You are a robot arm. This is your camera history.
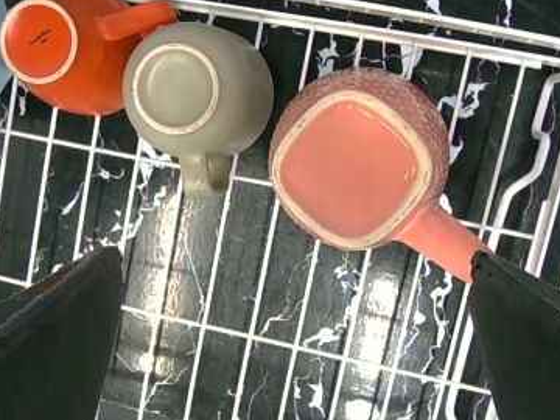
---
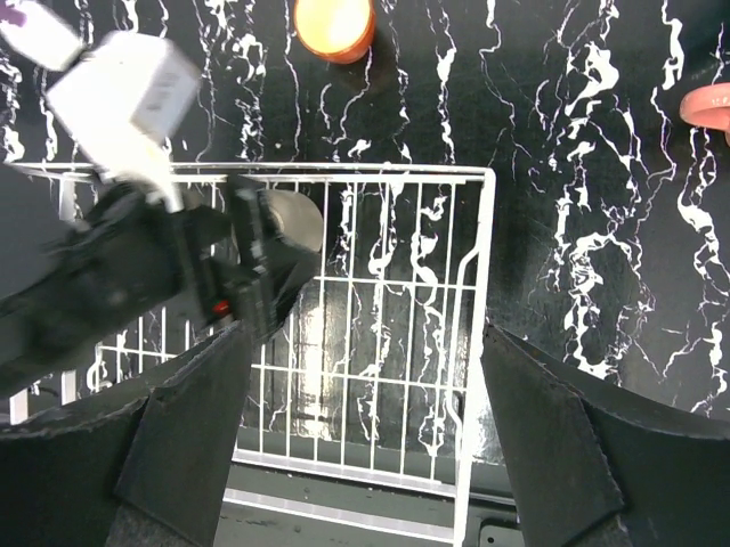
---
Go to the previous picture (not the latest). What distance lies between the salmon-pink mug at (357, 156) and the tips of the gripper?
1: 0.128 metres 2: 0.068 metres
2: 0.068 metres
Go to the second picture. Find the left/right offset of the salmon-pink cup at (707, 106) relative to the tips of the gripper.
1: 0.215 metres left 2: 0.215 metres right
2: 0.215 metres right
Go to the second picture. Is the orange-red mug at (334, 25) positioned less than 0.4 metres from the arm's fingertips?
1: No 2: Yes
2: Yes
